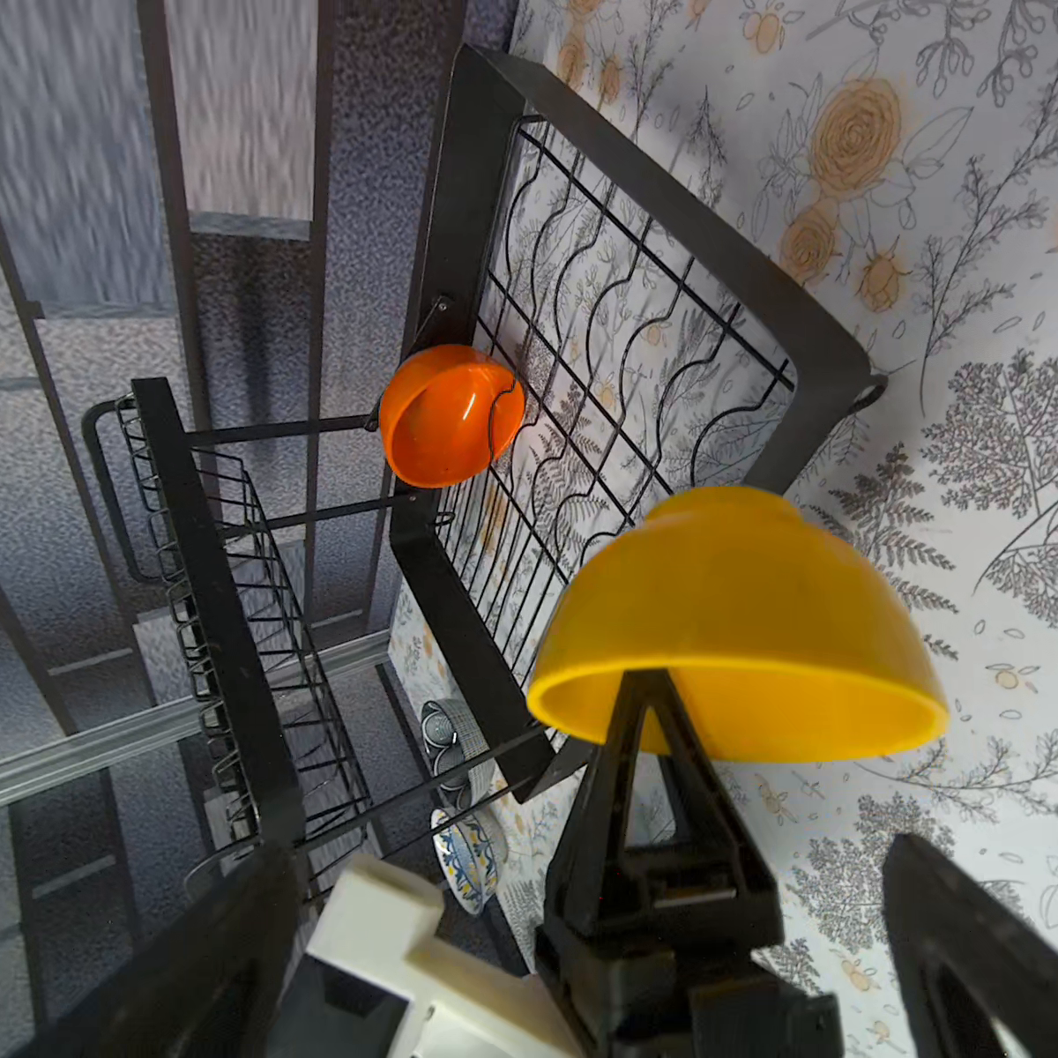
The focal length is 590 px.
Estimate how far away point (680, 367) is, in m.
0.34
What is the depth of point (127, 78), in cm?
34.8
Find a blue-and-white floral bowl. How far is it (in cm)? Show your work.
Pixel: (469, 843)
Edge pixels: (458, 822), (494, 893)
Size in the image = √((494 - 458)² + (893 - 822)²) = 80 px
Physical size ≈ 9.2 cm
Depth = focal length × physical size / size in the image = 590 × 9.2 / 80 = 67.8 cm
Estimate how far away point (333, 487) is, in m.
0.67
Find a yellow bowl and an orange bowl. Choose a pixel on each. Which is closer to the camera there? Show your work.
Yellow bowl: at (728, 597), depth ≈ 14.8 cm
Orange bowl: at (451, 409), depth ≈ 47.1 cm
Comparison: 14.8 < 47.1
Closer: yellow bowl
